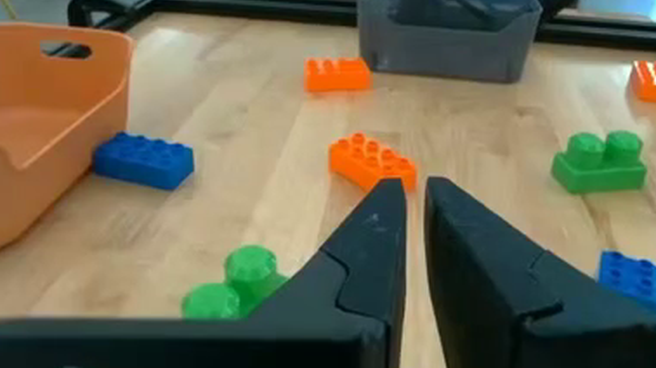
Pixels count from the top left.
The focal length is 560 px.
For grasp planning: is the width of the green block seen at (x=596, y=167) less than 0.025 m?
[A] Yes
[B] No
B

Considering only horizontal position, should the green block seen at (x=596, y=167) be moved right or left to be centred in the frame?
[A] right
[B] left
B

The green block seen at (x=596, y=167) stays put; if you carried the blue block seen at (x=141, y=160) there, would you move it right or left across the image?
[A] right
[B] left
A

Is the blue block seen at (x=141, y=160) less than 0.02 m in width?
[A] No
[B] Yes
A

